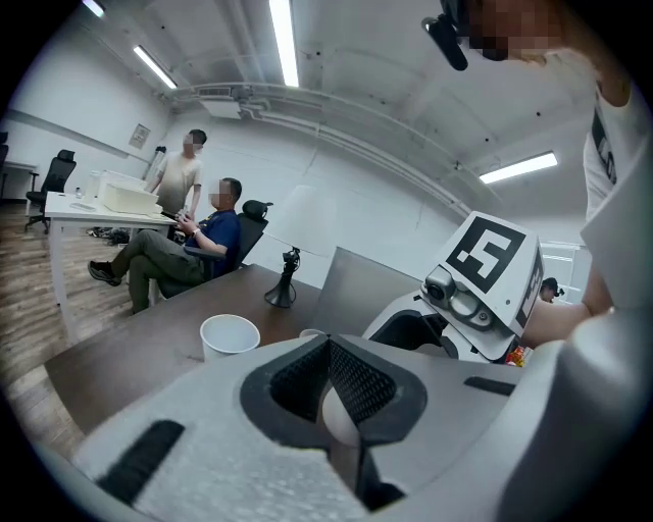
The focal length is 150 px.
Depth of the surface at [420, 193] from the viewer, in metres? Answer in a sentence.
The surface at [420, 193] appears at a camera distance of 2.800 metres.
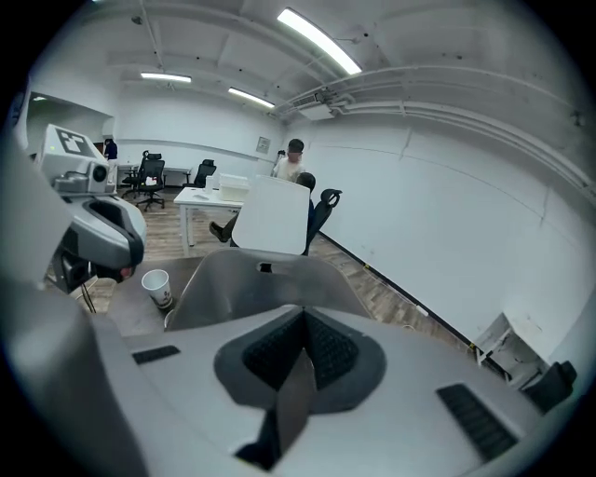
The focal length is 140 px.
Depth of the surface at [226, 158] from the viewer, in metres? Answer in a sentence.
The surface at [226, 158] appears at a camera distance of 3.872 metres.
